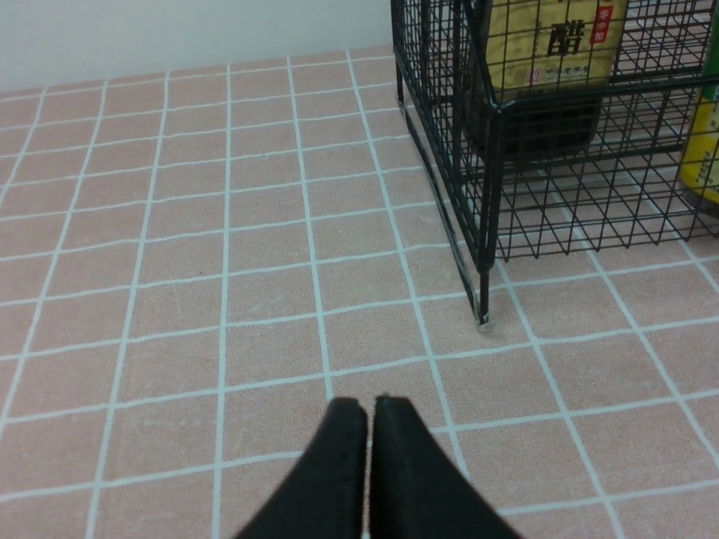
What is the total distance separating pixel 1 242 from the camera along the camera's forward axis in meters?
0.401

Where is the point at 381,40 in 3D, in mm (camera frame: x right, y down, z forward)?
(18, -191, 567)

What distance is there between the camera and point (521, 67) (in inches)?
12.62

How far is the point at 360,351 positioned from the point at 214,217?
0.470 feet

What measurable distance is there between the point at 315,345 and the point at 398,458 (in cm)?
23.6

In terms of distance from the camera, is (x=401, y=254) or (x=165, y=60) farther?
(x=165, y=60)

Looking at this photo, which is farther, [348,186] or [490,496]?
[348,186]

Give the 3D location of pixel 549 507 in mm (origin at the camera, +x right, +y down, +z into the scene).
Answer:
(72, 90, 256)

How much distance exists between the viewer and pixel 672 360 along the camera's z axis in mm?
307

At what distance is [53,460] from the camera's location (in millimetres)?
284

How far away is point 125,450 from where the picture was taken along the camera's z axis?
11.26 inches

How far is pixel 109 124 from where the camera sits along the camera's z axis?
50.1cm

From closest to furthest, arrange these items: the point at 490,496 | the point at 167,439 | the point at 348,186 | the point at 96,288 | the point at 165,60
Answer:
the point at 490,496, the point at 167,439, the point at 96,288, the point at 348,186, the point at 165,60

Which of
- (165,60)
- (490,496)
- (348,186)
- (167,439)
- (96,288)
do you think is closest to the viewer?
(490,496)

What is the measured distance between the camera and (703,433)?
0.277m

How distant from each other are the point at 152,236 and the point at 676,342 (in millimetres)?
285

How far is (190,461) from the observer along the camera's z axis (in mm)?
280

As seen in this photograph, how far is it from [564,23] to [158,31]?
0.347 m

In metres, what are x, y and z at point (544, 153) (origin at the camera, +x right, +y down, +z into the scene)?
(0.102, -0.064, 0.373)

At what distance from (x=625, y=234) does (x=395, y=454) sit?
31.9 centimetres

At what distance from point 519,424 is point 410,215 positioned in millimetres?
154

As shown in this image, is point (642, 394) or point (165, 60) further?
point (165, 60)

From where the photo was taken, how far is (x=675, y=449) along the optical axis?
0.272 m
